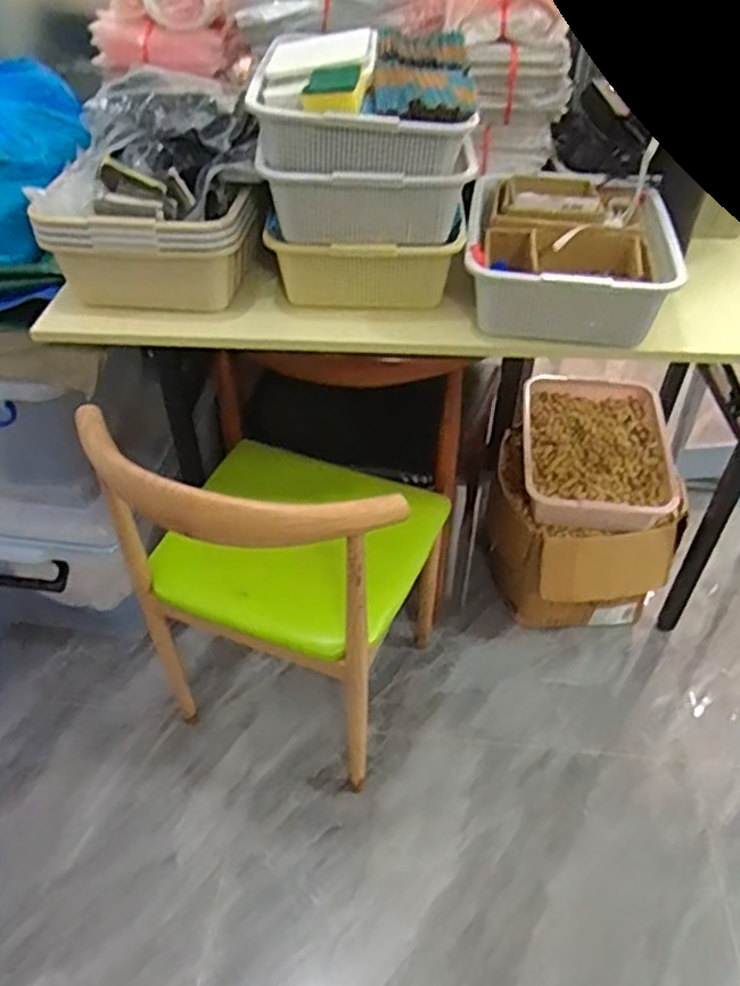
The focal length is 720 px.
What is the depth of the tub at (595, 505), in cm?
141.9
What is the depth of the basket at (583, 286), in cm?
100.4
